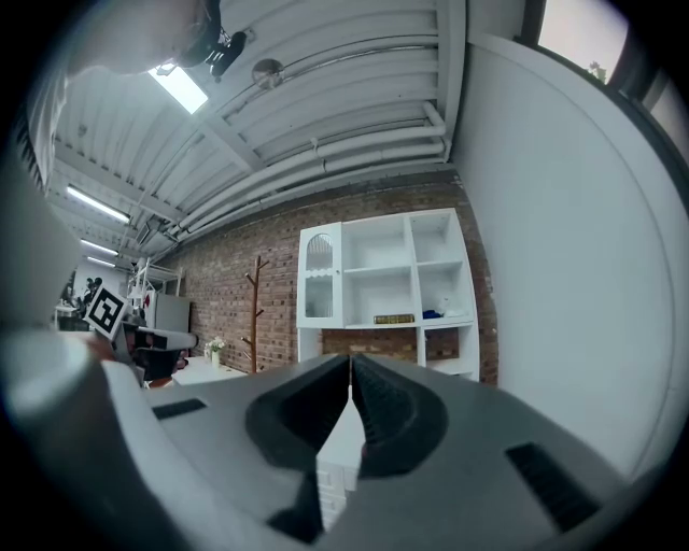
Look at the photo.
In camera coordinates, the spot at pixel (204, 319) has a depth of 165.0 cm.
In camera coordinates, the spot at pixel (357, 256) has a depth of 118.9 cm.
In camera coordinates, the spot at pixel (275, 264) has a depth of 149.0 cm.
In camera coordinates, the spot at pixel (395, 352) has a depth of 103.8 cm.
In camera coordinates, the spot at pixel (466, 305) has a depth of 75.4 cm.
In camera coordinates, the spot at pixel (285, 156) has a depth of 148.9 cm.
